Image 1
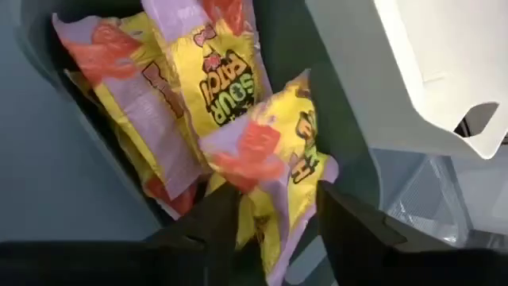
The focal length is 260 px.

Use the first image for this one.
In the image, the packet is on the left.
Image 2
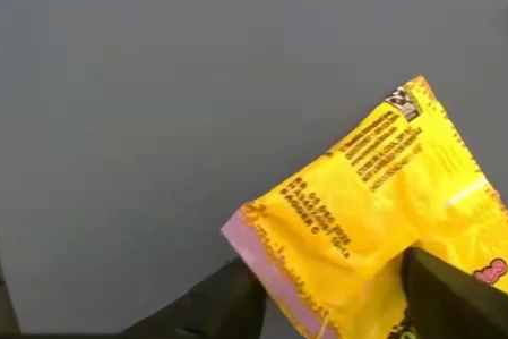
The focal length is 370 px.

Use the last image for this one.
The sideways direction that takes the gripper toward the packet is right.
